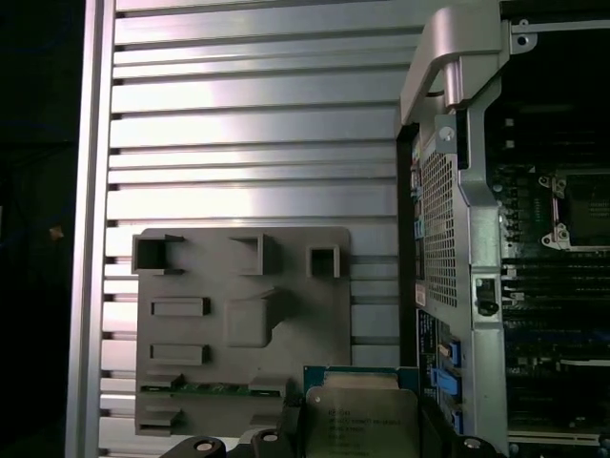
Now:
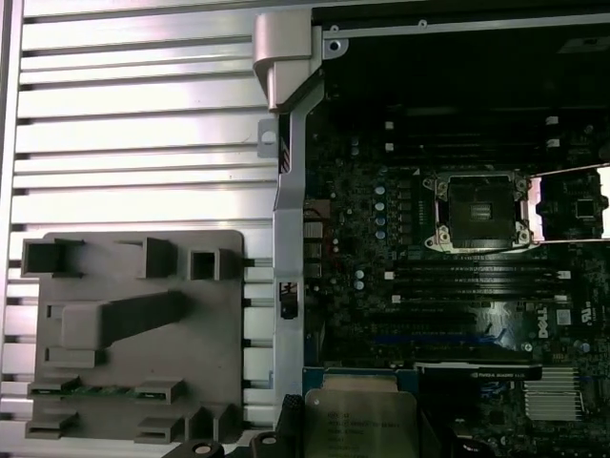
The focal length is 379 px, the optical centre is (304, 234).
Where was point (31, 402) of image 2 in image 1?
[133, 399]
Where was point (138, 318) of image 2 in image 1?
[275, 315]
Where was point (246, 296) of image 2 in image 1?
[352, 293]
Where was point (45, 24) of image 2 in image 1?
[140, 18]
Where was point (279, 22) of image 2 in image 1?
[466, 17]
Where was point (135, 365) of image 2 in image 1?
[242, 364]
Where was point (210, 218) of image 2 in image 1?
[312, 215]
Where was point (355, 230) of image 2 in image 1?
hidden
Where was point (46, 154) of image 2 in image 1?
[141, 148]
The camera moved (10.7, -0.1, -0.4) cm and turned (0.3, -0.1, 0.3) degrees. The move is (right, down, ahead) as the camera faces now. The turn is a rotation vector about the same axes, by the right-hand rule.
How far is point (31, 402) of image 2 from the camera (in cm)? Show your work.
Match in image 1: (133, 399)
Lens distortion: small
Without the rotation = (133, 399) rotated by (-0.3, 0.1, -0.3) degrees = (134, 402)
Shift in x = 134 - 31 = 103 px
Pixels from centre = 134 - 304 = -170 px
Depth = (focal length · move right - pixels from centre · move ahead) / shift = (379 · 10.7 - (-170) · (-0.4)) / 103 = (4055.3 - 68) / 103 = 3987.3 / 103 = 38.7 cm
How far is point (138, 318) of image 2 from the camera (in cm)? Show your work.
Match in image 1: (275, 315)
Lens distortion: small
Without the rotation = (275, 315) rotated by (-0.3, 0.1, -0.3) degrees = (276, 317)
Shift in x = 276 - 138 = 138 px
Pixels from centre = 276 - 304 = -28 px
Depth = (focal length · move right - pixels from centre · move ahead) / shift = (379 · 10.7 - (-28) · (-0.4)) / 138 = (4055.3 - 11.2) / 138 = 4044.1 / 138 = 29.3 cm
